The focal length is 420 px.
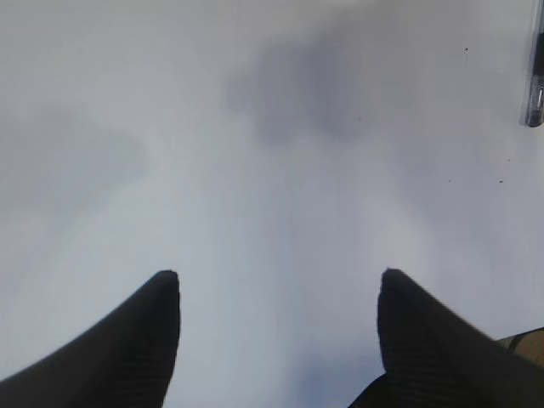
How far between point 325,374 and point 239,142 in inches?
6.85

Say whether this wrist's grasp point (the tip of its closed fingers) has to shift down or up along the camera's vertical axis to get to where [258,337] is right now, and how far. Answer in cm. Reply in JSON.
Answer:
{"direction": "down", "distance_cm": 7.0}

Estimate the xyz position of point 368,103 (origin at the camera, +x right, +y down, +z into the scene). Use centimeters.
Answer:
(6.7, -6.0, 29.1)

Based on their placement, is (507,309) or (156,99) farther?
(507,309)

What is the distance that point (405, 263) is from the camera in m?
0.303

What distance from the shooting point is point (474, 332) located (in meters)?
0.086

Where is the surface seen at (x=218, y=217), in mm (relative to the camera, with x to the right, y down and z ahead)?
(-37, 18, 279)

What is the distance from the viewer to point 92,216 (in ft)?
0.875

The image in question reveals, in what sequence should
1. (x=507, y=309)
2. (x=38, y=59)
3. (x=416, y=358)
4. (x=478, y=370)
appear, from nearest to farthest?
(x=478, y=370) < (x=416, y=358) < (x=38, y=59) < (x=507, y=309)

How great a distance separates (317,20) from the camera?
28.3cm

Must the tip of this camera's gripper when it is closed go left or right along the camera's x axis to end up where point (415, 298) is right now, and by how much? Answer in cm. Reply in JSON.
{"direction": "right", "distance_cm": 3.1}

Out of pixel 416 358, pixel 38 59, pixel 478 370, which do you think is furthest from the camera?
pixel 38 59

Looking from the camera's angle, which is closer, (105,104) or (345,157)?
(105,104)

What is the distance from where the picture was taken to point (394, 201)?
29.9 cm

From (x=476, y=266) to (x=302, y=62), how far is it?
19.6 centimetres

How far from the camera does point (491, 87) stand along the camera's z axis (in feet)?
1.001

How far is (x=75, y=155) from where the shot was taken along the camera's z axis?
26.3 cm

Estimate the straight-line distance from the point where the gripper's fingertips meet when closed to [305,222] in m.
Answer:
0.170

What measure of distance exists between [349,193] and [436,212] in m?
0.067

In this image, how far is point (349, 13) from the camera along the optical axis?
28.6cm

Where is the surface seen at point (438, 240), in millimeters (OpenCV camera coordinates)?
(120, 37, 306)

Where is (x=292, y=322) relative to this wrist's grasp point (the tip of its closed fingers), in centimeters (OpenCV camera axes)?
(1.2, 6.1, 17.1)

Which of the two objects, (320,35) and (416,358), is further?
(320,35)

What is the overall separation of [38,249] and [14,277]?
22 mm

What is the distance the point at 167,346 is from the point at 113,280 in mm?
181

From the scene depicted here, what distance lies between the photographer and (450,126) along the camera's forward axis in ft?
0.991

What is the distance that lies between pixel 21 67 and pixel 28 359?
181 millimetres
